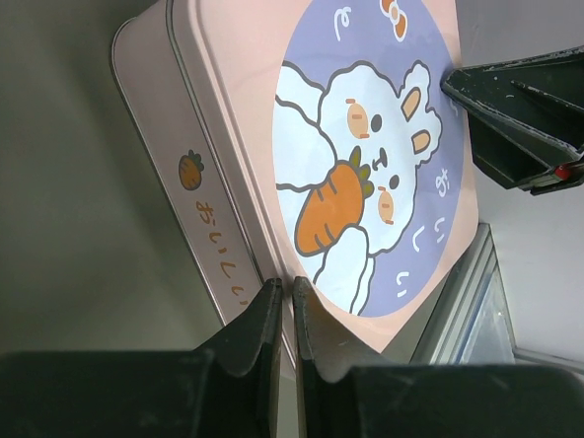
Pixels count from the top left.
### In 3D, how far are the fingertips from the box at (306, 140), in centimeters? Digits only.
5.6

